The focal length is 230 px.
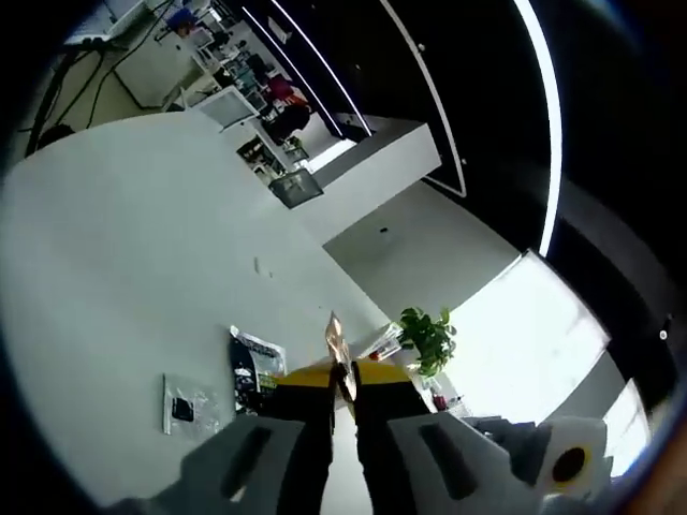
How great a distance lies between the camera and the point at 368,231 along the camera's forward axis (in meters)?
3.82

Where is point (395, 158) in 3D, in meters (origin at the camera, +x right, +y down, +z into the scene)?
(0.629, -1.318, 2.746)

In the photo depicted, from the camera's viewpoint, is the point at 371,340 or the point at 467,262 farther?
the point at 467,262

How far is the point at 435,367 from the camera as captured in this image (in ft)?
3.22

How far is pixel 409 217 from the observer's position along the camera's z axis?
3.58 m

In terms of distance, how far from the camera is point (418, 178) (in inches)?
118.74

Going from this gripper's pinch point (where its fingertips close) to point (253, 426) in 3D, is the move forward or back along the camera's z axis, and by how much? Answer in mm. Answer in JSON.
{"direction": "back", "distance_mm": 74}

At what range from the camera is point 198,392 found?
164 mm

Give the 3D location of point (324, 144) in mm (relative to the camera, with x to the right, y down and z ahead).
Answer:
(-687, -3392, 6144)

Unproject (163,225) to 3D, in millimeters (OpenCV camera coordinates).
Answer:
(-270, -47, 249)

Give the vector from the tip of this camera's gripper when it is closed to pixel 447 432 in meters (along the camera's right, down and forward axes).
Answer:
(0.030, -0.001, -0.079)

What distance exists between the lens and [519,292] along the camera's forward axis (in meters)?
2.14

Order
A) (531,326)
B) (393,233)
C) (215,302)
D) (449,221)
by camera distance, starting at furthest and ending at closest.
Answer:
(393,233) → (449,221) → (531,326) → (215,302)

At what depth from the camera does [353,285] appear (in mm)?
1344

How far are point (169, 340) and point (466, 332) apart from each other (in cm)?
269.8

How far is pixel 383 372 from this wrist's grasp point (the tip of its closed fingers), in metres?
0.04

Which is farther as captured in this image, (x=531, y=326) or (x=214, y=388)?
(x=531, y=326)

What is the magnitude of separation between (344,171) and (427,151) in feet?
4.04

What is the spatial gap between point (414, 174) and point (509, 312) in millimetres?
2217

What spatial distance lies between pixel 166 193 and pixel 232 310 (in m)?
0.23

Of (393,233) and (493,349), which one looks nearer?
(493,349)

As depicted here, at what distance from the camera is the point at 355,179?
2.79m

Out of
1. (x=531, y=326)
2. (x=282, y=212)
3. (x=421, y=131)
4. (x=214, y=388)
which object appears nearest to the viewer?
(x=214, y=388)

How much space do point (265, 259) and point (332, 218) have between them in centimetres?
256.1

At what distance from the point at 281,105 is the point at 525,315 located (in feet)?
15.89

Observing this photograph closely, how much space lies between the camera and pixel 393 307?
9.272 ft

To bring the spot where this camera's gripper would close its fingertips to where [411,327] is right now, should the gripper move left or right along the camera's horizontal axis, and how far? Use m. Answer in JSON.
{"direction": "right", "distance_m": 0.311}
